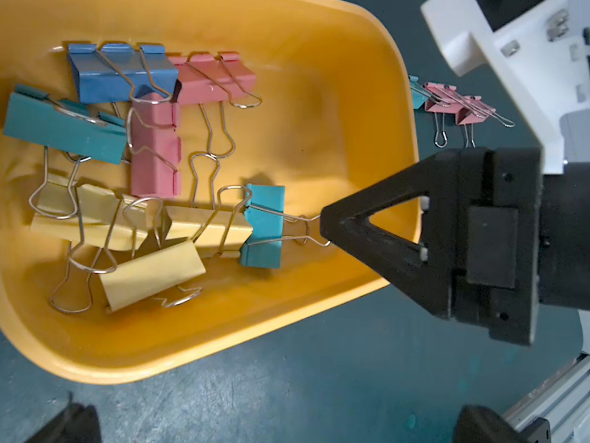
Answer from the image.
The camera sees the yellow tray at (326, 136) at a depth of 29.1 cm.
The estimate for the length of the clip at (115, 71) is 5.0 cm.
To grasp the clip at (115, 71), the gripper must open about 3.1 cm.
